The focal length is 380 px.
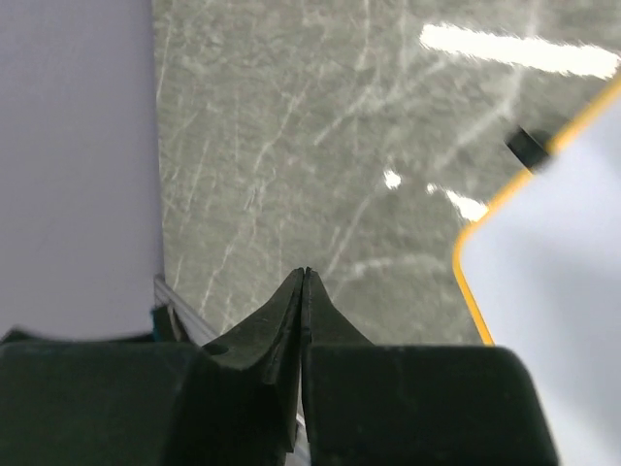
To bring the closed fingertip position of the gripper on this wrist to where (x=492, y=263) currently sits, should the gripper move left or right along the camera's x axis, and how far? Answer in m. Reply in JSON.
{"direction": "right", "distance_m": 0.115}

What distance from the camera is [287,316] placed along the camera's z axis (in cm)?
9.6

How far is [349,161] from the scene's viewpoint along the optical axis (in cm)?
35.0

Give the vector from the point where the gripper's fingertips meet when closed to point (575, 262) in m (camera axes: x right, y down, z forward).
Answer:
(0.143, -0.002, 0.053)

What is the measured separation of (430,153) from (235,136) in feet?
0.81

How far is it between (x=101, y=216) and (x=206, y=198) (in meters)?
0.20

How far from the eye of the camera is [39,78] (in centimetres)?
46.8

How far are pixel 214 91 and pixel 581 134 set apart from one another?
38.3 centimetres

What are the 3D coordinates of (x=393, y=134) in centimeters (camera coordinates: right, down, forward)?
(6.2, -8.0, 31.3)

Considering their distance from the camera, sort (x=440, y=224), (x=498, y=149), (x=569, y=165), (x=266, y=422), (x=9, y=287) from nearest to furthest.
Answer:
(x=266, y=422), (x=569, y=165), (x=498, y=149), (x=440, y=224), (x=9, y=287)

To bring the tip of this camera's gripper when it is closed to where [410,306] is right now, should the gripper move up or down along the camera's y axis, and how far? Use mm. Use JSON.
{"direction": "down", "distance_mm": 50}

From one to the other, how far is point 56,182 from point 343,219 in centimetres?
42.7

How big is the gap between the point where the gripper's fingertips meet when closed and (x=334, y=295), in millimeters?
269

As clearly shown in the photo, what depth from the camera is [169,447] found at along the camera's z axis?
0.03 meters

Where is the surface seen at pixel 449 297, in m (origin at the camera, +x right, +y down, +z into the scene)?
(0.111, 0.056, 0.320)

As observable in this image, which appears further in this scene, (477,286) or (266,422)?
(477,286)

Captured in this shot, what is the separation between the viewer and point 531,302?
0.704 feet

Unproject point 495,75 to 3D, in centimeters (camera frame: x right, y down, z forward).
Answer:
(11.8, -10.4, 25.1)

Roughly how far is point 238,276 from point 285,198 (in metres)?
0.17

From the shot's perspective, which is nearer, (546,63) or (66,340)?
(546,63)

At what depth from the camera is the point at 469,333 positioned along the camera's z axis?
316 millimetres

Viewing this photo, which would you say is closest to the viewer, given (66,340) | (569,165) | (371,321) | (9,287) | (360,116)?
(569,165)

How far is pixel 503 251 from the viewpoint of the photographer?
23.5cm

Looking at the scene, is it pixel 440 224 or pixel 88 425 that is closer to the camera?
pixel 88 425

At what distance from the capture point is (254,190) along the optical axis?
456 millimetres

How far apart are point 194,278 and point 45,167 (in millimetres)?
261

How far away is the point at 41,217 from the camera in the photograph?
538 mm
